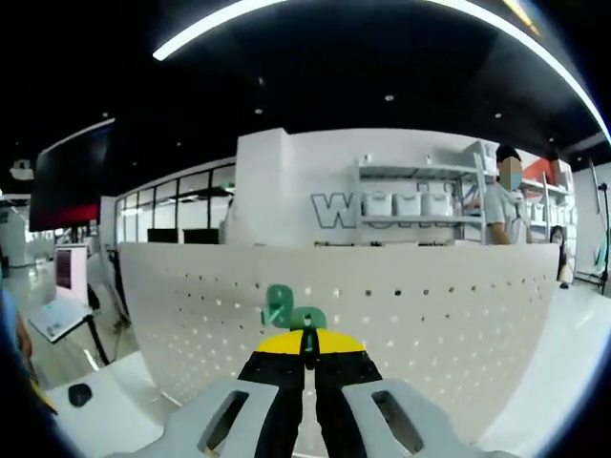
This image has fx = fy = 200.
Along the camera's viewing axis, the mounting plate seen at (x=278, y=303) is 18cm out.
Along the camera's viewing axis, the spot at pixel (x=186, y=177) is 378cm out.
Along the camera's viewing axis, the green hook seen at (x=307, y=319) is 13cm out.
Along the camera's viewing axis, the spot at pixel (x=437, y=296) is 14cm out.
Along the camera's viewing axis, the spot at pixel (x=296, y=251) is 17cm out.
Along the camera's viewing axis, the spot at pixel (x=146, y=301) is 24cm out.
